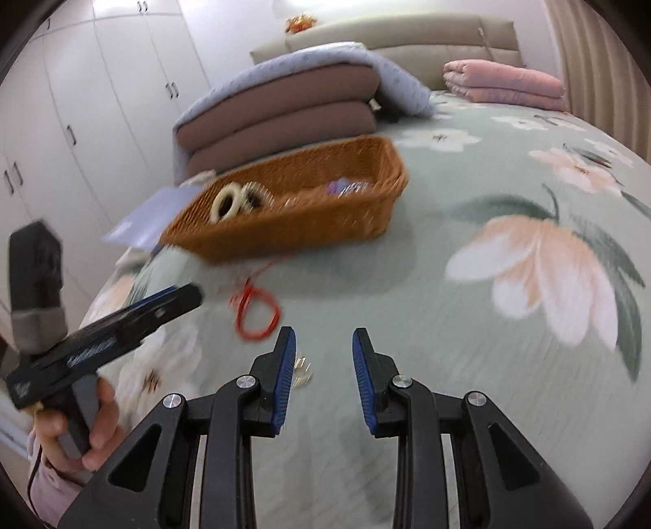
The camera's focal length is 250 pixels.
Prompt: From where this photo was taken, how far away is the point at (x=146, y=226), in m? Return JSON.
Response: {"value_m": 0.43}

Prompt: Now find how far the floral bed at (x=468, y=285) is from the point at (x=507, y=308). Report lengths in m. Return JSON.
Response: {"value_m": 0.04}

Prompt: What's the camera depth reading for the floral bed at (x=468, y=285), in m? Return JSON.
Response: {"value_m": 0.17}

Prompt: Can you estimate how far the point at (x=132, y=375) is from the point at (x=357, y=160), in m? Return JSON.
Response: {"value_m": 0.40}

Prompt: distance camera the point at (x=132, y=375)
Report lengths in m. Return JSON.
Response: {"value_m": 0.19}

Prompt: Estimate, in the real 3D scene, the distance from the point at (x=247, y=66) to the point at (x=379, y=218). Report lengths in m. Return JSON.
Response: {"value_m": 2.06}

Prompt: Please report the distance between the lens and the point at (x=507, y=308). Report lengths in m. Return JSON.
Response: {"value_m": 0.15}

